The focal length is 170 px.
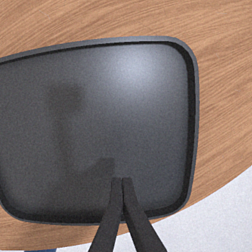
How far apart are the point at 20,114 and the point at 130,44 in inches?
5.74

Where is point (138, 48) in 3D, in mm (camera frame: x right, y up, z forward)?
(14, 81, 160)

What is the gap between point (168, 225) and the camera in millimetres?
1373

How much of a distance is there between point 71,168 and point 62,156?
0.019 m

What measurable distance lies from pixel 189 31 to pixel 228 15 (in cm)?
7.9

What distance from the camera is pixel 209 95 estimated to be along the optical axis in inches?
7.35

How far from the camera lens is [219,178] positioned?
8.92 inches

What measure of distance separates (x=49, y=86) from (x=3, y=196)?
0.184m

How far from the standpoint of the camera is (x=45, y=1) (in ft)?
0.437

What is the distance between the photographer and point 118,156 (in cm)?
19.0

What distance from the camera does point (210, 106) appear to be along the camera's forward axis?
0.191 meters

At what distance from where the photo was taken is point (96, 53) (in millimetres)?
156

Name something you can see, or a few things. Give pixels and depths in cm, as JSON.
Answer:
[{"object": "tray", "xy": [88, 126], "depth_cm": 17.6}]

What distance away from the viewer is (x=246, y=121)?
206mm

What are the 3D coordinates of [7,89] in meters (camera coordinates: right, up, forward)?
(-0.136, 0.040, 0.152)
